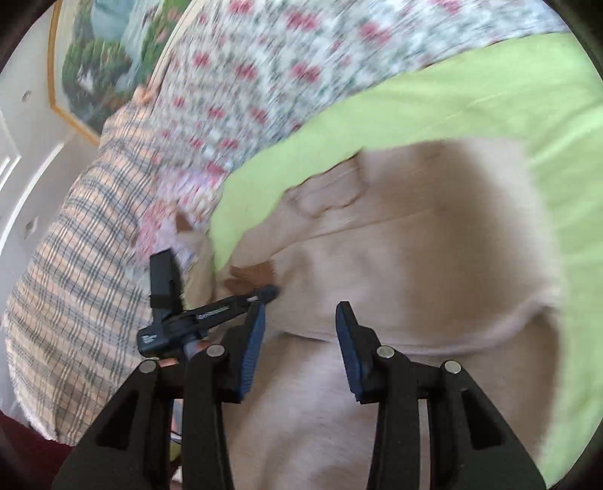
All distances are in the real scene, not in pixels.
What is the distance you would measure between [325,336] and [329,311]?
0.083ft

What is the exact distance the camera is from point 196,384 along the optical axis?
0.060 m

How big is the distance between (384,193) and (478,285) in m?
0.147

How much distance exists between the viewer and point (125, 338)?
495mm

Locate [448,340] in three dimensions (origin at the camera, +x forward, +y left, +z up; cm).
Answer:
(13.9, -11.2, -6.7)

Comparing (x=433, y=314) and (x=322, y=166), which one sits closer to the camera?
(x=433, y=314)

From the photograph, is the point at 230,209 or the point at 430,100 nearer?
the point at 430,100

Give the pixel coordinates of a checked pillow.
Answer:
(75,264)

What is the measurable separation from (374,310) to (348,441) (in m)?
0.122

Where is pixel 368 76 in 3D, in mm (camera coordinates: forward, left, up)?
(277, -108, 274)

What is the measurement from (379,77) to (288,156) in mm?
219

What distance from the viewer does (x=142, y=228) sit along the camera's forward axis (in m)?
0.579

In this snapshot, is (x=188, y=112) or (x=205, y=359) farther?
(x=188, y=112)

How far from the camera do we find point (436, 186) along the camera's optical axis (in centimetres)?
20.0

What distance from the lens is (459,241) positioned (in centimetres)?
16.6

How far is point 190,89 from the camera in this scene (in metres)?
0.359

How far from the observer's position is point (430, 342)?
0.488 feet

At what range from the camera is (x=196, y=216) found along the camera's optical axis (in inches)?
23.40
